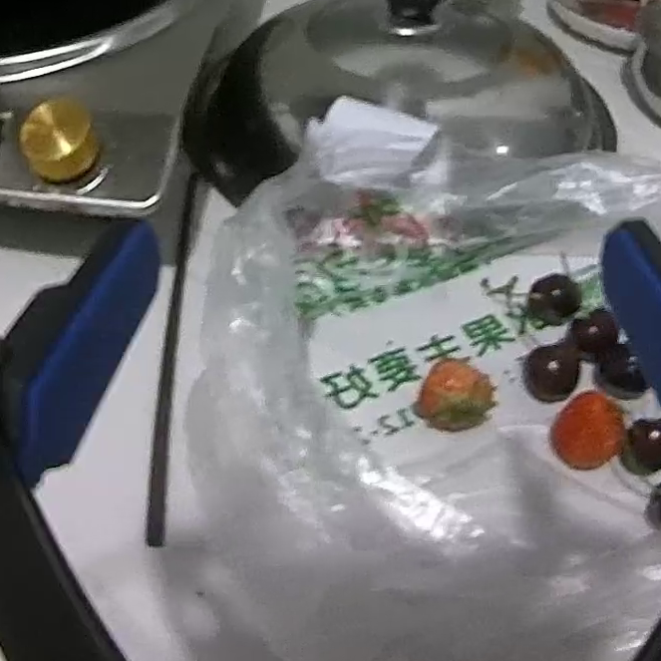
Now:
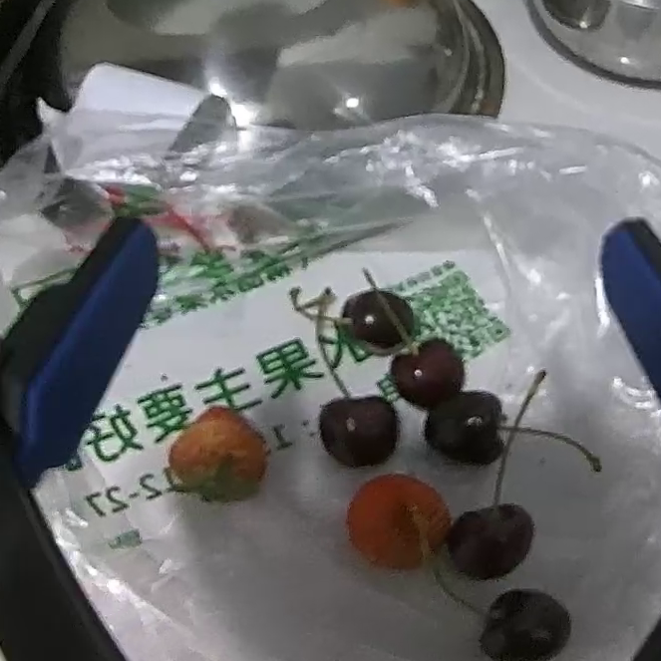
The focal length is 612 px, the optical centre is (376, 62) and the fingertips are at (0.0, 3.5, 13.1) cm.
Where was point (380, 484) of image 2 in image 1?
[577, 405]
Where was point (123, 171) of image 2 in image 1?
[372, 180]
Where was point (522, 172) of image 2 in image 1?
out of view
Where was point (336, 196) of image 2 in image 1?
[527, 206]
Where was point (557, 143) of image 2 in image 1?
out of view
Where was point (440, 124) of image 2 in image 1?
[602, 157]
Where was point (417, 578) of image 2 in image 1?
[599, 473]
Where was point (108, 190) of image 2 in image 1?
[358, 194]
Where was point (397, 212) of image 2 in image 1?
[569, 220]
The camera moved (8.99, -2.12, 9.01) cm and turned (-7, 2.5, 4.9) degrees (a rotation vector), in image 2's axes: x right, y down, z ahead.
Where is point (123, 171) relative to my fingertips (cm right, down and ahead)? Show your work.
Match in image 1: (372, 180)
Lens distortion: too large to triangulate
Depth by eye: about 22.7 cm
Right of the camera: about -10.1 cm
Down from the camera: about 4.4 cm
From the fingertips = (right, down, depth) - fingertips = (-10.1, 4.4, 22.7) - (0.0, 3.5, 13.1) = (-10.1, 0.9, 9.6) cm
Would the fingertips close on that exact spot? no
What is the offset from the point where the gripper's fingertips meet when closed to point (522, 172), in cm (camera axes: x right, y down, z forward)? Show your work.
Match in image 1: out of view, so can't triangulate
Depth by eye: about 22.9 cm
Right of the camera: about 5.7 cm
Down from the camera: about 4.3 cm
From the fingertips = (right, down, depth) - fingertips = (5.7, 4.3, 22.9) - (0.0, 3.5, 13.1) = (5.7, 0.8, 9.8) cm
Would the fingertips close on that exact spot? no
